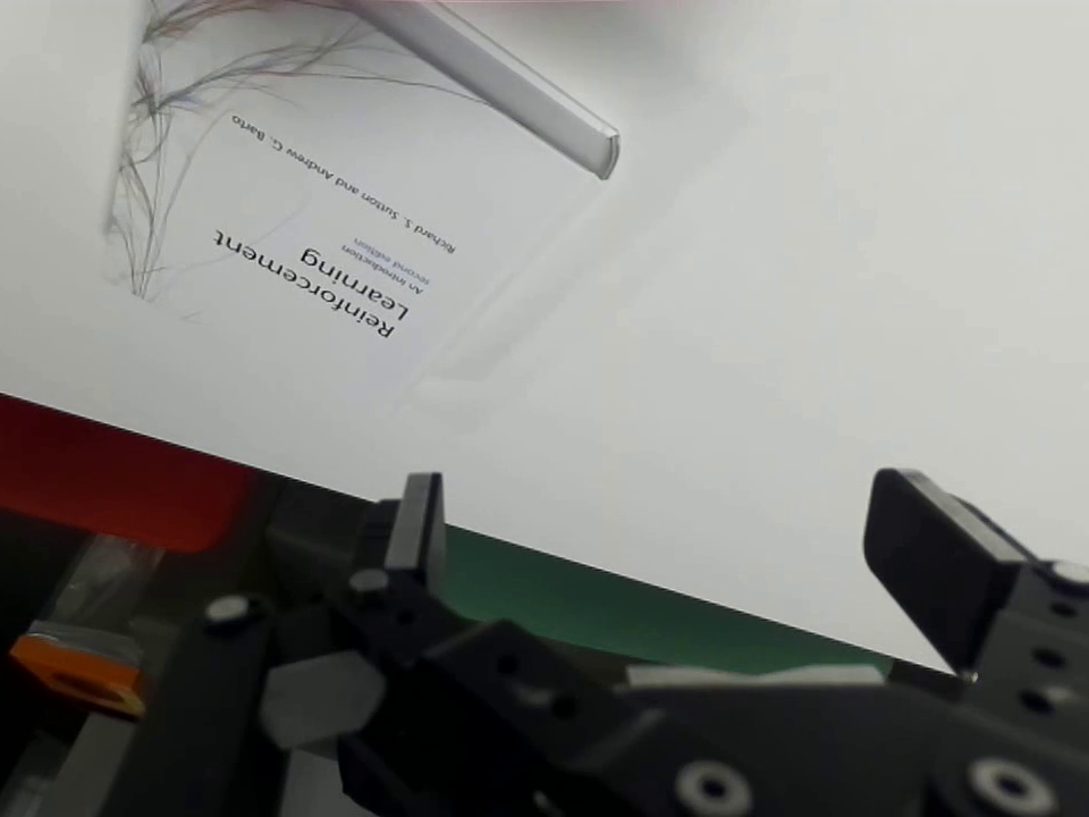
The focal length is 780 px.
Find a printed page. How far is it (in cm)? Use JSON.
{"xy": [337, 202], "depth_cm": 36.5}
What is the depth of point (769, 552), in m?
0.574
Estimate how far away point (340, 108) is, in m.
0.327
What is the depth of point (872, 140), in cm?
30.9
